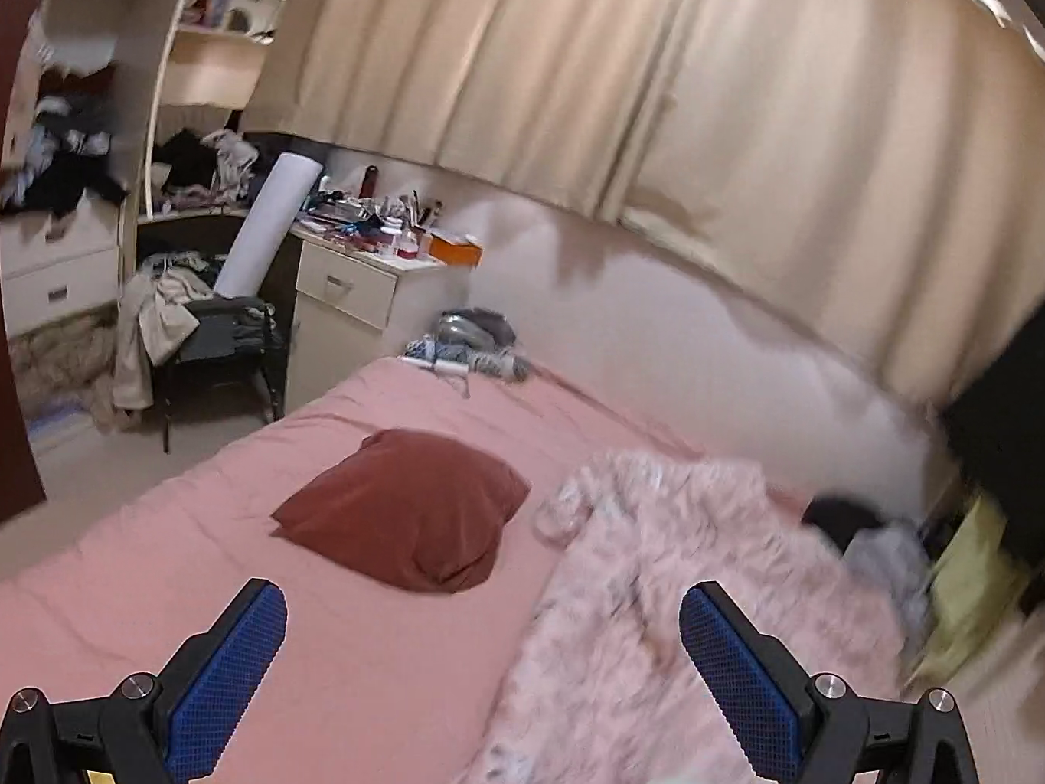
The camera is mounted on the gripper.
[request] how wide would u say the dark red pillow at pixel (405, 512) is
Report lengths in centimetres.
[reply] Roughly 34.9 centimetres
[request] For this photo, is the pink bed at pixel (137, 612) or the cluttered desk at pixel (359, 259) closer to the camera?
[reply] The pink bed
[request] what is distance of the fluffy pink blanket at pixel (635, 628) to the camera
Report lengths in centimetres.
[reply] Roughly 81.5 centimetres
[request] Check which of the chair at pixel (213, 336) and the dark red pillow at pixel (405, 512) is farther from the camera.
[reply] The chair
